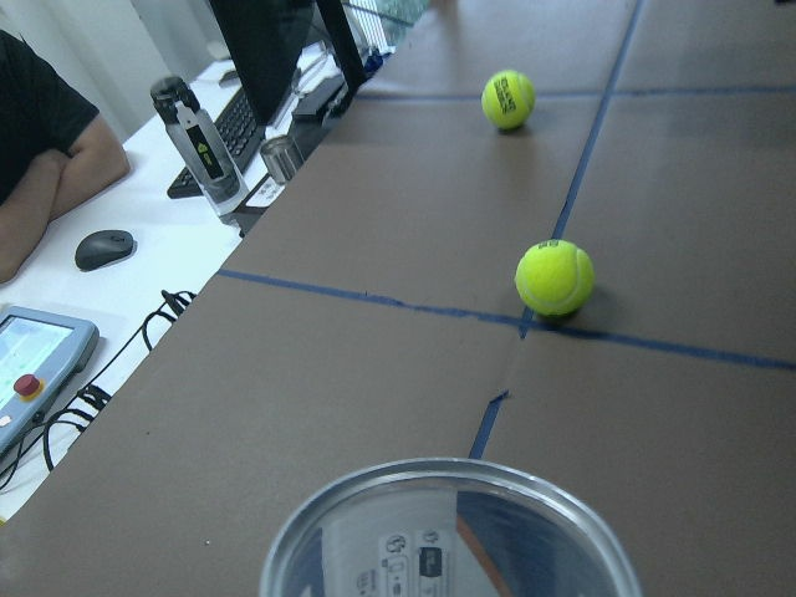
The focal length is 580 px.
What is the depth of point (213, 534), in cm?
48.1
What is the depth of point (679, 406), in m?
0.45
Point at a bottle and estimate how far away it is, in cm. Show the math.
Location: (194, 136)
Edge pixels: (183, 158), (220, 137)
Size in the image = √((220 − 183)² + (158 − 137)²) = 43 px
Physical size ≈ 6.5 cm
Distance from the camera = focal length × physical size ÷ size in the image = 580 × 6.5 ÷ 43 = 87.7 cm
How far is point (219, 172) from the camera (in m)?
0.92
